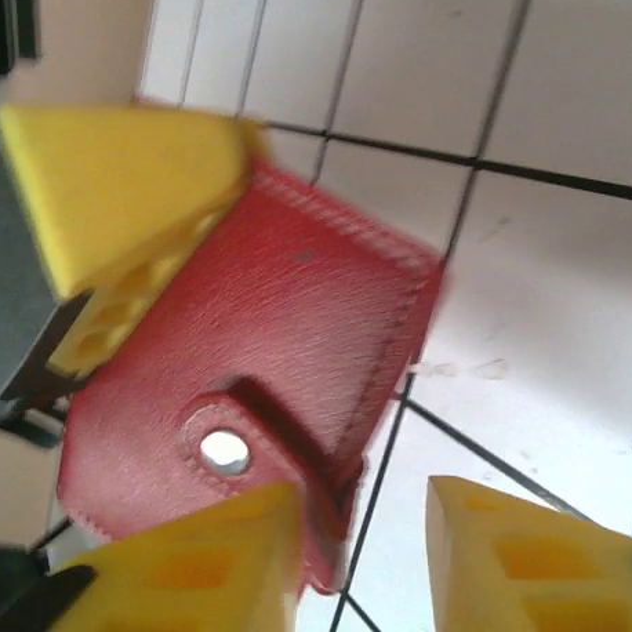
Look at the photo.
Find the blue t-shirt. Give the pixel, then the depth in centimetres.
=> Not visible
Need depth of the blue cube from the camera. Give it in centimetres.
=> Blue cube not found
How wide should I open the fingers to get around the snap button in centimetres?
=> 1 cm
